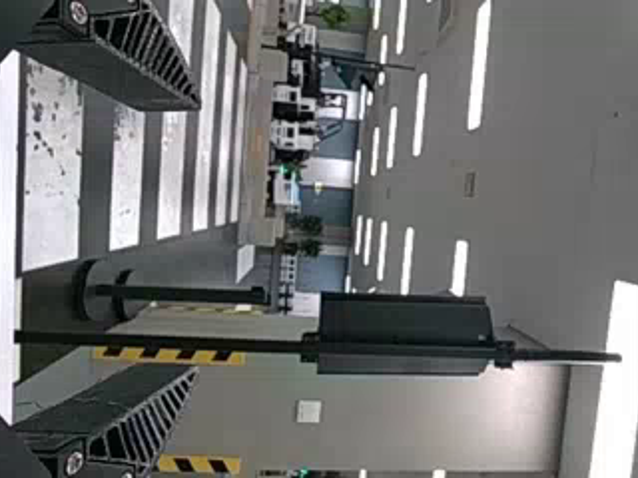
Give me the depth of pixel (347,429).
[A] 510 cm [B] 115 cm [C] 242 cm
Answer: C
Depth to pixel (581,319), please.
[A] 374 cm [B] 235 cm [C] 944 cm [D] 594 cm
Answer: B
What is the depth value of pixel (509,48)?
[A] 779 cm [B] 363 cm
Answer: B
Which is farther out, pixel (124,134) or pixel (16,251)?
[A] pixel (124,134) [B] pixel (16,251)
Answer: A
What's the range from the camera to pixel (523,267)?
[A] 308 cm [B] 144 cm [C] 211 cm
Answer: A
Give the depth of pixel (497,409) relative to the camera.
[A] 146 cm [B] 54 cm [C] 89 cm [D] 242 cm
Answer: D
